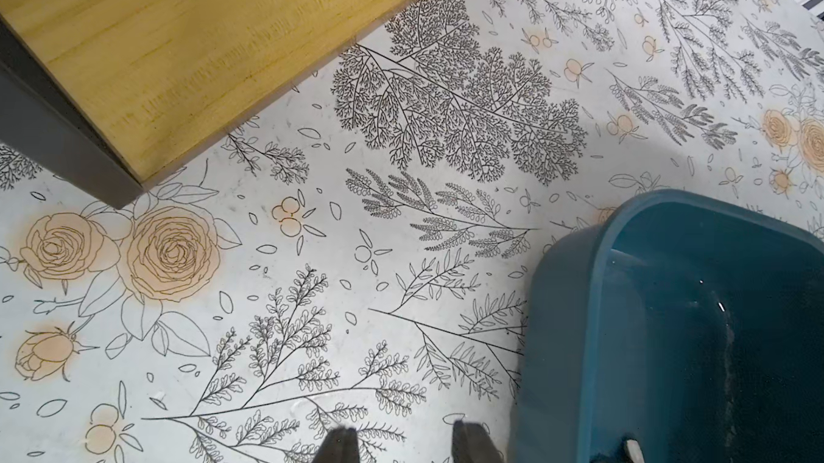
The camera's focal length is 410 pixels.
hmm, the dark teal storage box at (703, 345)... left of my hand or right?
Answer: right
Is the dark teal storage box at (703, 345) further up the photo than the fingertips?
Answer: yes
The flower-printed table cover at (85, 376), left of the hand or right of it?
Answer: left
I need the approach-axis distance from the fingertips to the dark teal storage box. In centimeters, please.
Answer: 12.1
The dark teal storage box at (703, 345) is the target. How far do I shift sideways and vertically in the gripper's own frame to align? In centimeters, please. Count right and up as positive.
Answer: [18.3, -9.0]
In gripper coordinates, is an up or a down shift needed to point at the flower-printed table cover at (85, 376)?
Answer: down
